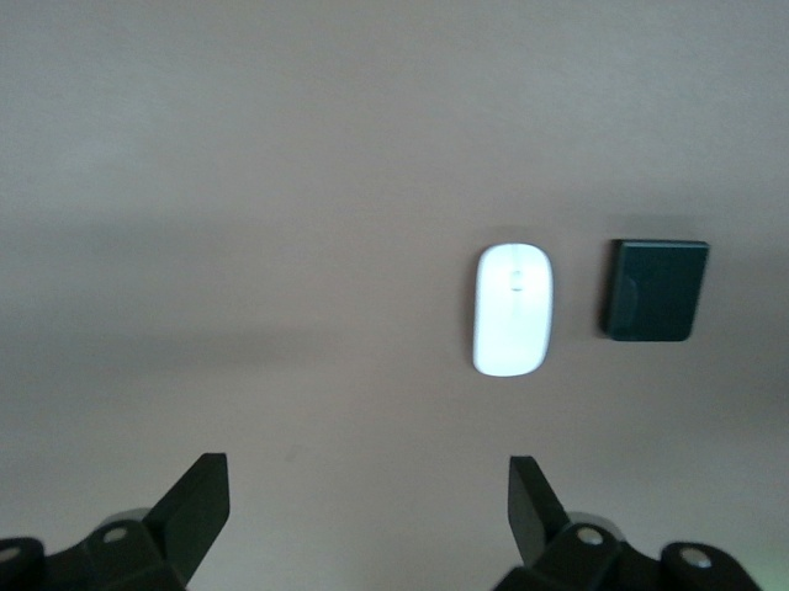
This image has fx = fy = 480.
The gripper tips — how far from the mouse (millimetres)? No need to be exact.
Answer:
Roughly 233 mm
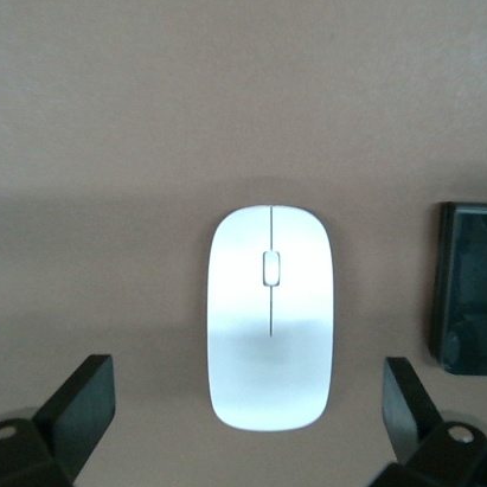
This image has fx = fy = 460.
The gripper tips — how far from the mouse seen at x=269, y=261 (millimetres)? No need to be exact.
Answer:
Roughly 54 mm
